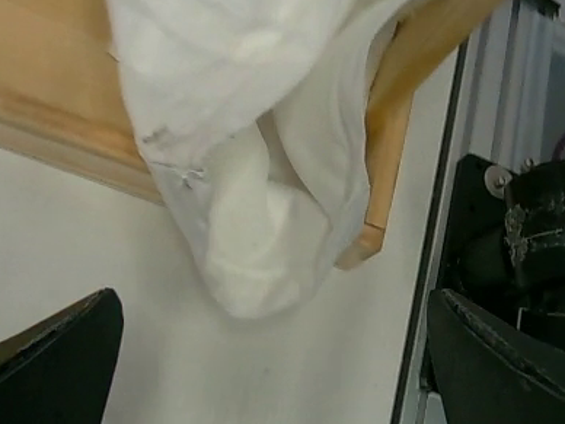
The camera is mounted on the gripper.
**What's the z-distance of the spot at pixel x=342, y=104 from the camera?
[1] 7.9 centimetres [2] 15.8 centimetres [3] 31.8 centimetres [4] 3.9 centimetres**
[3]

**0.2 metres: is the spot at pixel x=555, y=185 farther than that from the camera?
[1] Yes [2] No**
[1]

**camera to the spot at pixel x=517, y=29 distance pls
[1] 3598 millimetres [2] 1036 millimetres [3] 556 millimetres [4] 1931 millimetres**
[3]

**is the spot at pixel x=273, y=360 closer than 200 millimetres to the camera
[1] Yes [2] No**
[2]

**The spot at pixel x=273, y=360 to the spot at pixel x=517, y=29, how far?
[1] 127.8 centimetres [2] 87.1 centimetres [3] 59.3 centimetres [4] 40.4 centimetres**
[4]

